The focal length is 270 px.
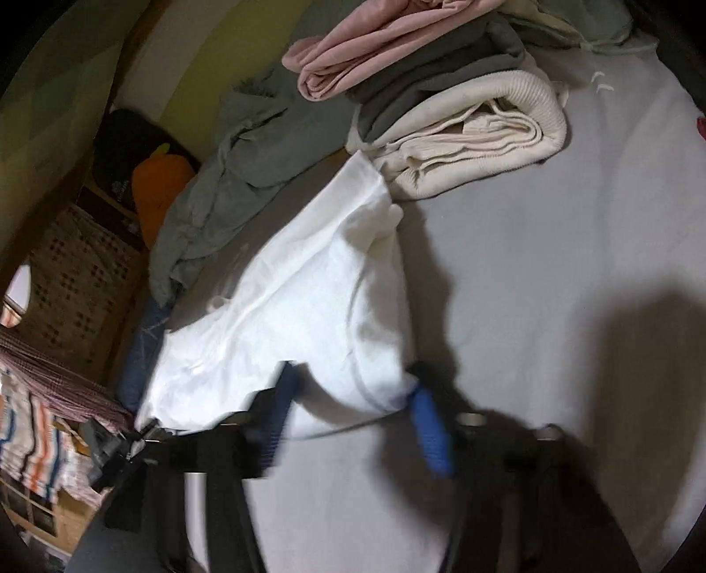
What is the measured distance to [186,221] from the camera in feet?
2.32

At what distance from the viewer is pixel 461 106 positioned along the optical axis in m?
0.12

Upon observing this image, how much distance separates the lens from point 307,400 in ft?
0.39

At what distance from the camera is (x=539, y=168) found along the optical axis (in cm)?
11.5

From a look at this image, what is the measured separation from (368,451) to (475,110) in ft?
0.66

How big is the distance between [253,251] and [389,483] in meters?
0.41

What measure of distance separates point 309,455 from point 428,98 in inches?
9.11

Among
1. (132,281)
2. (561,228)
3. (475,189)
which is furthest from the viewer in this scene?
(132,281)

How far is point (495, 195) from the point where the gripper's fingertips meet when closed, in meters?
0.12

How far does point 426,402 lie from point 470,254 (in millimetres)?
80

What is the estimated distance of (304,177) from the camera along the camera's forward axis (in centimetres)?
41.7

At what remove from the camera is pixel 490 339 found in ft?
0.34

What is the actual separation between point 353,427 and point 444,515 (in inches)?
2.51

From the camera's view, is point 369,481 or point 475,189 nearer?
point 369,481

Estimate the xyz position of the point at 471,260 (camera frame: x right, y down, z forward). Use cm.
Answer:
(6.0, -1.9, 12.7)

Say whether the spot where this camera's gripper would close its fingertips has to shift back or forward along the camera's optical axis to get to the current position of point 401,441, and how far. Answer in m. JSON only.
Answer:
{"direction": "back", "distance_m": 0.023}

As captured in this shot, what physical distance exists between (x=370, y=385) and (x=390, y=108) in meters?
0.18

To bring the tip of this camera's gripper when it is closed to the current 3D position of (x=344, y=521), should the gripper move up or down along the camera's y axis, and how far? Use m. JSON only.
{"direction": "down", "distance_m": 0.073}

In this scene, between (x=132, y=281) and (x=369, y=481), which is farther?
(x=132, y=281)

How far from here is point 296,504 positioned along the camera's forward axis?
122 mm

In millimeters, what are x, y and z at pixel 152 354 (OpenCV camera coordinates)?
(-685, 194, 729)

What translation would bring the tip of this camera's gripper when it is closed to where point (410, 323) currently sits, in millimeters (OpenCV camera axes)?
(27, -24, 3)

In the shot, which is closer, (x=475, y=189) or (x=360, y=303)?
(x=360, y=303)

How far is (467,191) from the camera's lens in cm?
15.1

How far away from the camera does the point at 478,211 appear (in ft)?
0.45

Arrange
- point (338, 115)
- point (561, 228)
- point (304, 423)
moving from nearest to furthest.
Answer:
point (561, 228)
point (304, 423)
point (338, 115)

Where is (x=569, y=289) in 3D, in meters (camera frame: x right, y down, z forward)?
(0.087, -0.003, 0.083)
